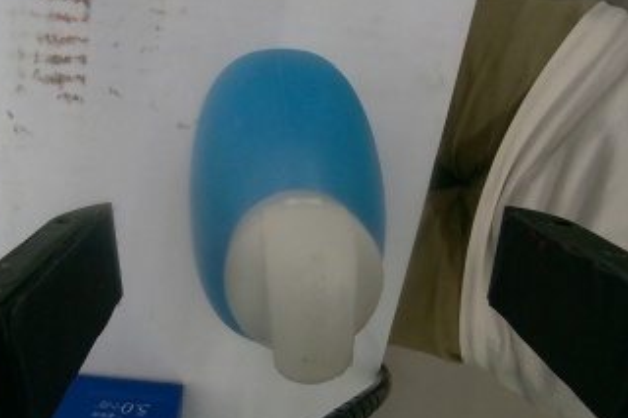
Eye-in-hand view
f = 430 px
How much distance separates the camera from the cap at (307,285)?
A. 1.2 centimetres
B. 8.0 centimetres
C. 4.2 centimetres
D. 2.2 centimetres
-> B
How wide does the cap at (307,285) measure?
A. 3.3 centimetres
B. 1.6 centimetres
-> A
